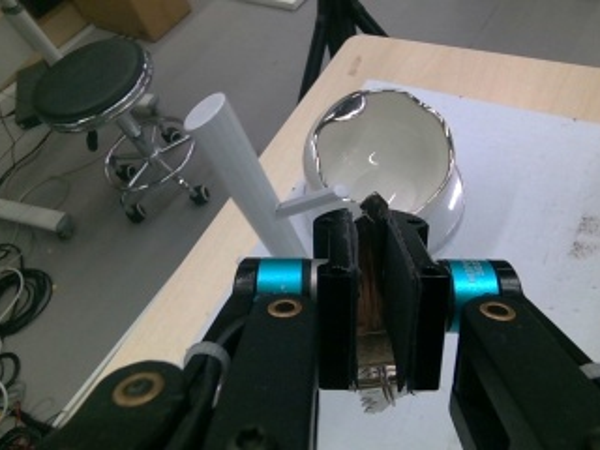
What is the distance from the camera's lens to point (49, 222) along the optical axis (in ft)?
4.547

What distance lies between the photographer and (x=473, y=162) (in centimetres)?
42.7

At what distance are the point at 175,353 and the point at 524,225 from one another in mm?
359

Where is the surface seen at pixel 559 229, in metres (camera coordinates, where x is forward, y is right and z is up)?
(0.364, 0.244, -0.004)

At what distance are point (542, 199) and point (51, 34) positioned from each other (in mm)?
2655

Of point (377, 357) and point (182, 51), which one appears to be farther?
point (182, 51)

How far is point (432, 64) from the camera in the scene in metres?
0.552

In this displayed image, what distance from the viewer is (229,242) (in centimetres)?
46.5

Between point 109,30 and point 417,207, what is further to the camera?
point 109,30

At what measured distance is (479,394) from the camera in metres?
0.068

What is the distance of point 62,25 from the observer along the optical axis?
2.269 metres

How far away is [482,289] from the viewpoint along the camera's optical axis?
77 millimetres

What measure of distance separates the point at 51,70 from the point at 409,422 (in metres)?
1.283

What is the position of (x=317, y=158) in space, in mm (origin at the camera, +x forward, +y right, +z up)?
(345, 16, 57)

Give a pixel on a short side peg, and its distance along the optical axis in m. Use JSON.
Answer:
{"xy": [310, 201], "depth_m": 0.190}

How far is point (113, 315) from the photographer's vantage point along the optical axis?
1218 millimetres

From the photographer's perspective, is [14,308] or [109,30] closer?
[14,308]

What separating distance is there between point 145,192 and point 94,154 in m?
0.367
